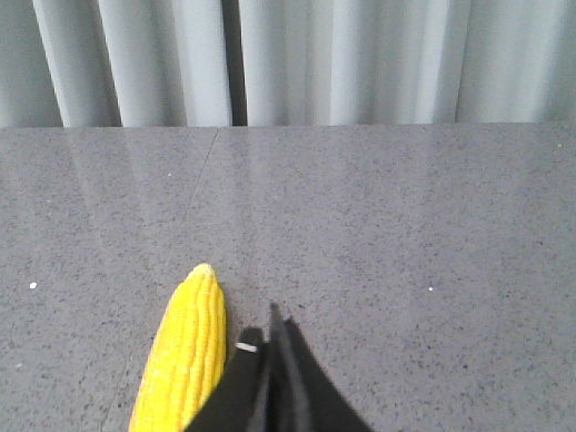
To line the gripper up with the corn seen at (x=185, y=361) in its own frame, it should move 5.1 cm left and 12.7 cm down.
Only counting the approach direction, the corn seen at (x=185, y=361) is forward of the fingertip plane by 18.2 cm.
